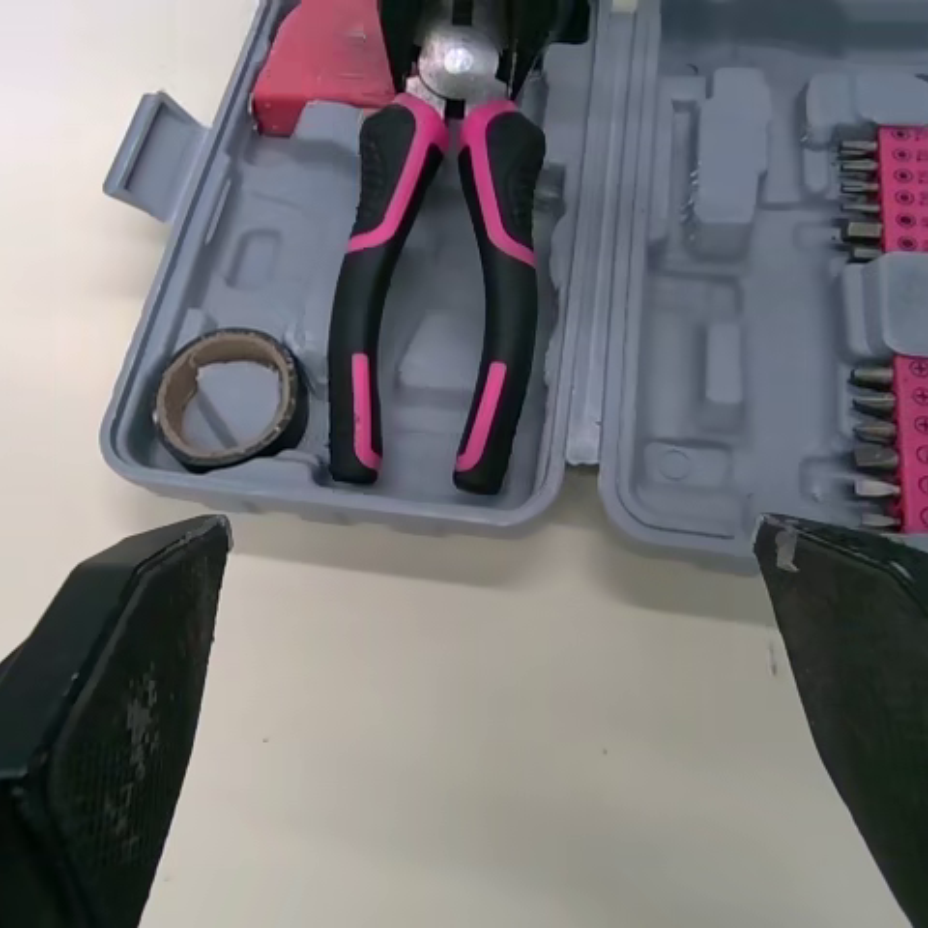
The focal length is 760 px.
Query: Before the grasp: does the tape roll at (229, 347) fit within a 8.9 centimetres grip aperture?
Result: Yes.
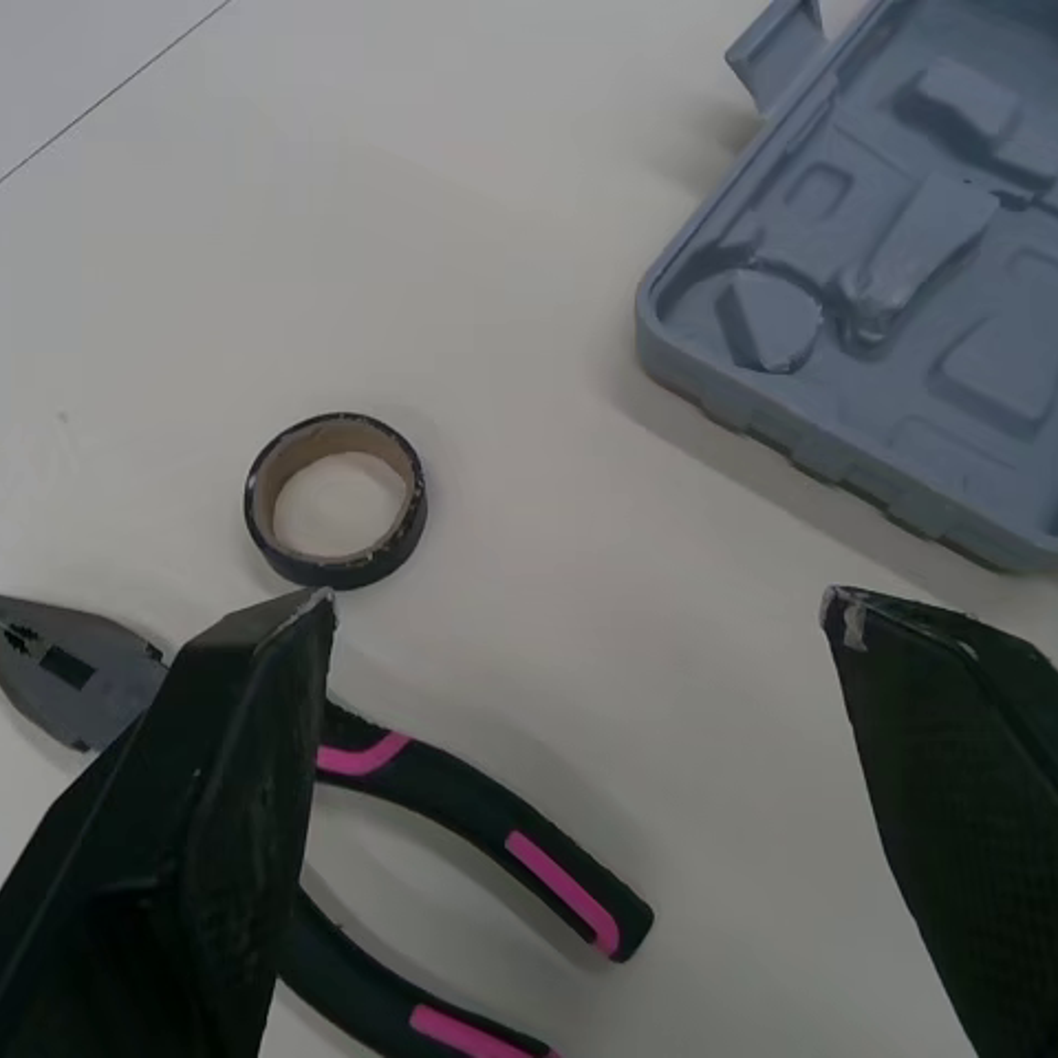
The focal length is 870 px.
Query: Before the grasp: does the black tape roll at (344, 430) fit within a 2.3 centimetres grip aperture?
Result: No.
